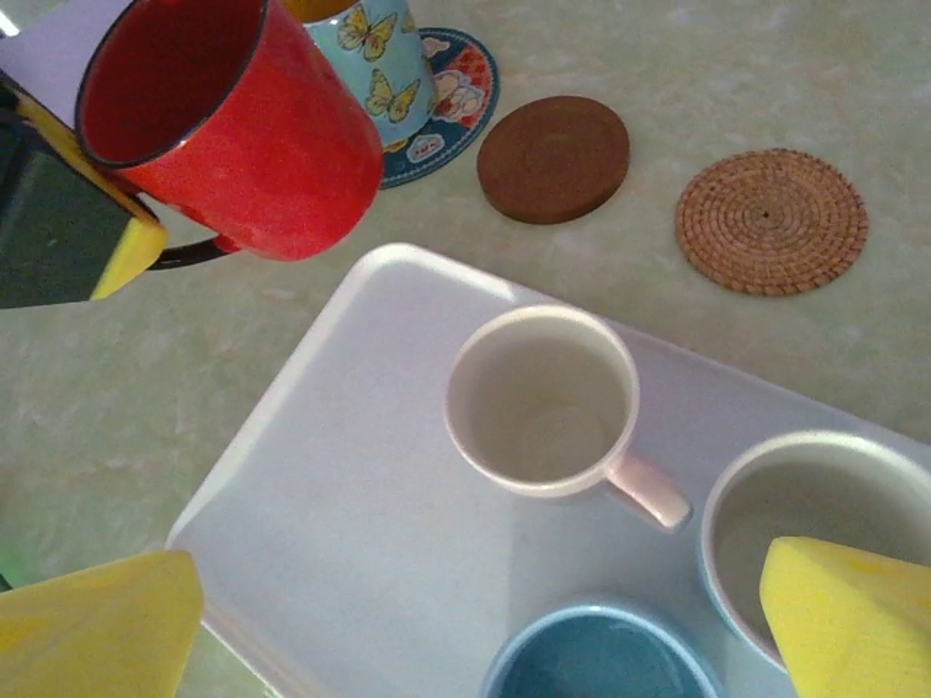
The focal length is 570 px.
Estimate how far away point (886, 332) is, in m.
0.31
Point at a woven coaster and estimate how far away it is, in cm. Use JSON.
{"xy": [771, 221], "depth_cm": 34.6}
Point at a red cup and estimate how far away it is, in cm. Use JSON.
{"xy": [234, 131], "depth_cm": 18.5}
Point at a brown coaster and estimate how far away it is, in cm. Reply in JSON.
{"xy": [553, 159], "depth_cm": 40.5}
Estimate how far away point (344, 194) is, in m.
0.23
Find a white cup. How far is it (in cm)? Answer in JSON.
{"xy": [541, 400], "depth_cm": 31.9}
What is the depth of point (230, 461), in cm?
37.1
